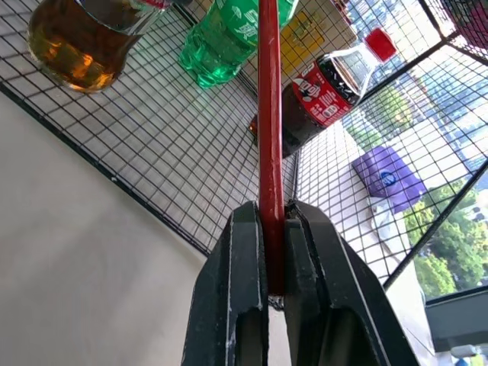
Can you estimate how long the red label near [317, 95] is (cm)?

About 5.7 cm.

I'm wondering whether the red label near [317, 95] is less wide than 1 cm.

No.

